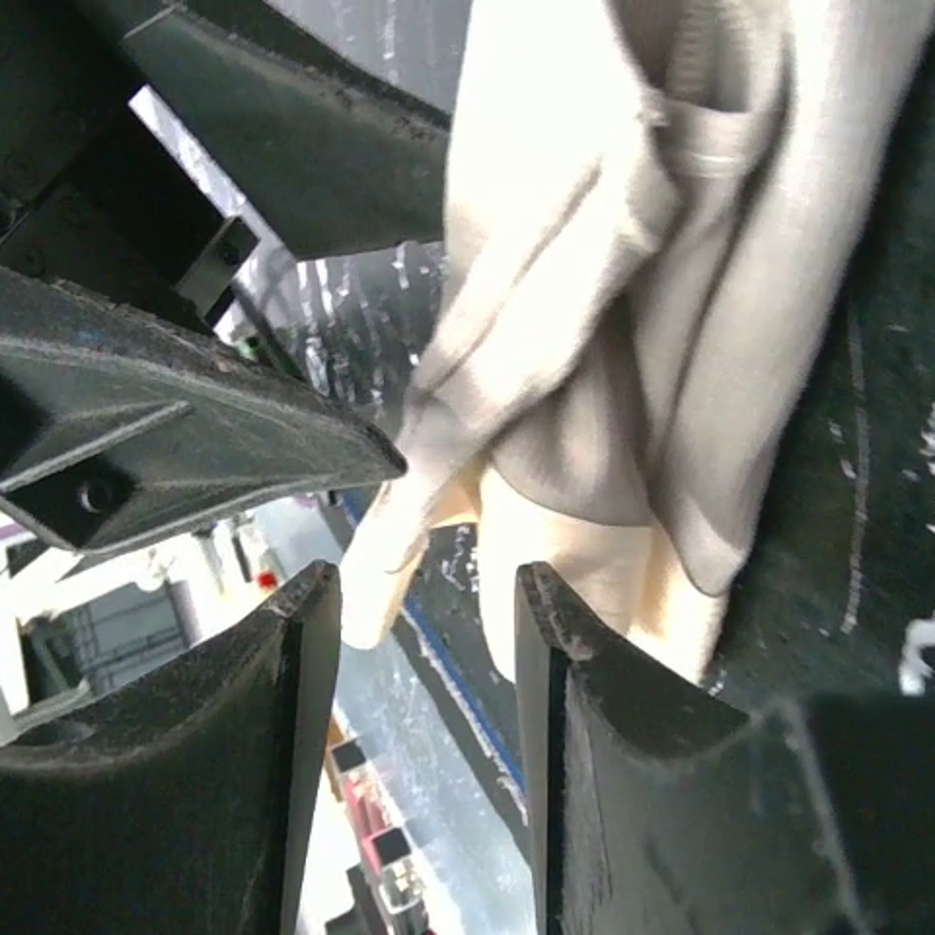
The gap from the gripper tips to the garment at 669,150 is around 7.9 cm.
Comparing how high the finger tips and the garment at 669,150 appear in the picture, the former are lower.
